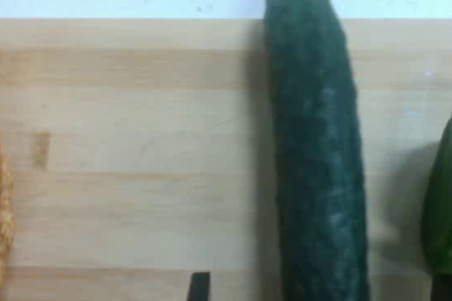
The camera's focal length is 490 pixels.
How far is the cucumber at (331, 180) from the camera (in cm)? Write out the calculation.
True size: about 3.5 cm
Opposite edges: (277, 184), (363, 178)
Apparent size = sqrt((363 - 277)^2 + (184 - 178)^2) = 86 px
Distance = focal length * true size / apparent size = 490 * 3.5 / 86 = 19.9 cm
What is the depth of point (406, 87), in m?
0.252
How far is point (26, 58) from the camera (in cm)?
26.5
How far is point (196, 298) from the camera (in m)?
0.149
